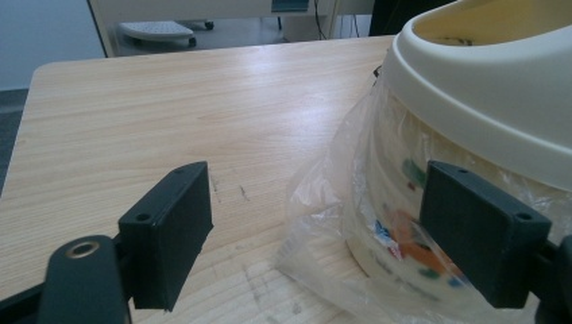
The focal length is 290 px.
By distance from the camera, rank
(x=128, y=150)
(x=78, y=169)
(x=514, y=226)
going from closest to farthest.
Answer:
(x=514, y=226), (x=78, y=169), (x=128, y=150)

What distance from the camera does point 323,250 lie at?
0.217 meters

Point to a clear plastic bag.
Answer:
[337, 203]

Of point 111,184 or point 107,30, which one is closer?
point 111,184

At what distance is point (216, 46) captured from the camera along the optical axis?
191.3 centimetres

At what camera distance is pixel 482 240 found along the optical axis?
0.238 feet

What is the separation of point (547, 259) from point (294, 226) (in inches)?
6.29

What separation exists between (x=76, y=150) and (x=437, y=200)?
11.75 inches

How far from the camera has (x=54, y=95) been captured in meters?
0.326

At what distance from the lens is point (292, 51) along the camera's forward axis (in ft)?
1.593

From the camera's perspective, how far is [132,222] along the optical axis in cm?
6.4

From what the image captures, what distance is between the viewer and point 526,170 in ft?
0.332

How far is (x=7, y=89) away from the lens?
122.3 cm

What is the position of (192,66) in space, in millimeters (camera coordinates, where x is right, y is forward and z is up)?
(-132, 411, 134)

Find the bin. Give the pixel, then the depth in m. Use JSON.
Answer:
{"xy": [486, 87], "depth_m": 0.102}

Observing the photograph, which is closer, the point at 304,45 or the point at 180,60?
the point at 180,60

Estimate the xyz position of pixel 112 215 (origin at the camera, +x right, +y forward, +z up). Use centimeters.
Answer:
(-13.2, 22.1, -4.0)

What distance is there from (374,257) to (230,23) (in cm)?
239.8

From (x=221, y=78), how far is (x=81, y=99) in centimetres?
16.3
